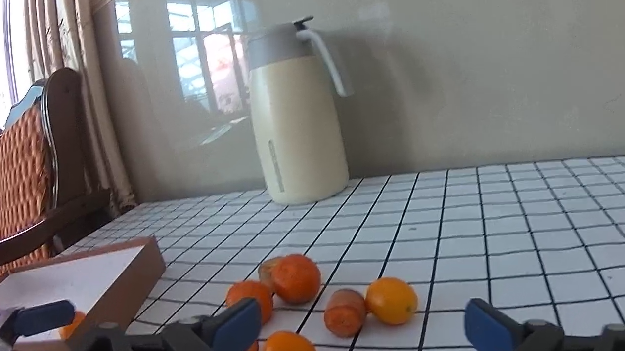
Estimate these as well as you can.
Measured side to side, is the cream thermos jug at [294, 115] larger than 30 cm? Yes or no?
No

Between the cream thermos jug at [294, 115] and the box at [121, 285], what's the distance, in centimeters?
32.4 cm

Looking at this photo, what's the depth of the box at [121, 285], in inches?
12.0 in

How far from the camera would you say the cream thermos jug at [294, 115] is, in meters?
0.504 m

